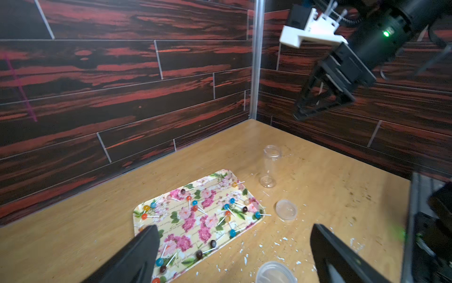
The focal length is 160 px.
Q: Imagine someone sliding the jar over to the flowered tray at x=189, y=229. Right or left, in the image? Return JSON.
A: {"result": "left"}
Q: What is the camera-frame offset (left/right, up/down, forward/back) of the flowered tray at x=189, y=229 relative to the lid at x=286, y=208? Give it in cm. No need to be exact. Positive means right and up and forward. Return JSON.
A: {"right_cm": -25, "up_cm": -3, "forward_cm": -5}
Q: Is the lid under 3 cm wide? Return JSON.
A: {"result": false}
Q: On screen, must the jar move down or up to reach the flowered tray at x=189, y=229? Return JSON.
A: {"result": "down"}
